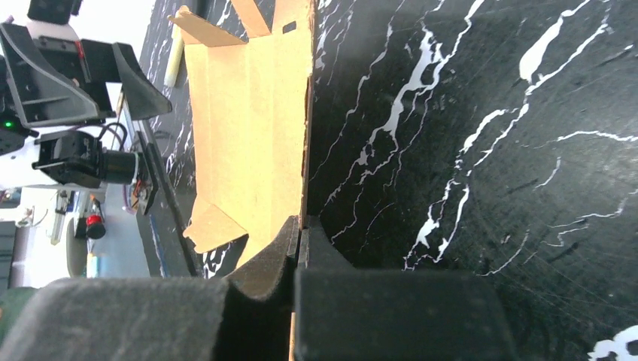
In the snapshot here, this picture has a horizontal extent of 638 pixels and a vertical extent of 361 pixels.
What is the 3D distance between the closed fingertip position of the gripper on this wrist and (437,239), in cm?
7.8

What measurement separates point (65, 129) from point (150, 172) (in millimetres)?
141

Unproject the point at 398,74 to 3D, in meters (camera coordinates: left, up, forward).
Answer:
(-0.049, 0.068, 0.204)

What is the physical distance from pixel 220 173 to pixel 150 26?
576 millimetres

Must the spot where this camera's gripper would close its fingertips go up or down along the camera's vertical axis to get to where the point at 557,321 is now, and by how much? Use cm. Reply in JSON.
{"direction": "down", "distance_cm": 4.0}

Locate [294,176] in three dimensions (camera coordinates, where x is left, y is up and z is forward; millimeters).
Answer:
(14, 4, 188)

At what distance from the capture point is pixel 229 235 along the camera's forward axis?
0.29 m

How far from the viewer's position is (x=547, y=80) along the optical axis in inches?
5.69

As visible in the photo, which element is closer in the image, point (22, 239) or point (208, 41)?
point (208, 41)

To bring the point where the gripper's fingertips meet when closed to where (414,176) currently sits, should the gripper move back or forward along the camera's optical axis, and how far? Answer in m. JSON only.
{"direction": "forward", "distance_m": 0.041}

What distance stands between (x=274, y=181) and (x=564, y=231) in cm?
15.9

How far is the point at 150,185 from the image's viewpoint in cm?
56.8

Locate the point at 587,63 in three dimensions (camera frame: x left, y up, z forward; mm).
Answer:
(-112, 50, 134)

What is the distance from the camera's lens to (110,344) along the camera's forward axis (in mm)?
29

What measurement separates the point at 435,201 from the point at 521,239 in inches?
1.77

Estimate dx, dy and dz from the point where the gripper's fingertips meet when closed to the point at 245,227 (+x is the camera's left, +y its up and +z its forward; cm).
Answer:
(5.5, -2.0, 13.0)

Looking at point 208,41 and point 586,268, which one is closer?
point 586,268

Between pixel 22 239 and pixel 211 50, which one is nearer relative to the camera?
pixel 211 50

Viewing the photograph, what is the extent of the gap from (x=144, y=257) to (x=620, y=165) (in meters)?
0.62

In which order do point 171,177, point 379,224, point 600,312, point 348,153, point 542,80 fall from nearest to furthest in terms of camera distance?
point 600,312 → point 542,80 → point 379,224 → point 348,153 → point 171,177

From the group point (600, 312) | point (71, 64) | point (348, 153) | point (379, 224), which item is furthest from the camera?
point (71, 64)

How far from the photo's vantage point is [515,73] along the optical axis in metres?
0.15

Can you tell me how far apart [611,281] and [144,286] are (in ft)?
0.53

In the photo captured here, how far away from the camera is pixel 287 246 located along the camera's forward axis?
0.10 metres

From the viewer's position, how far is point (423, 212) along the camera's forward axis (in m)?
0.18

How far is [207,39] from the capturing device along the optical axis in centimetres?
24.9

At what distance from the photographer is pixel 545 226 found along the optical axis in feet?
0.46
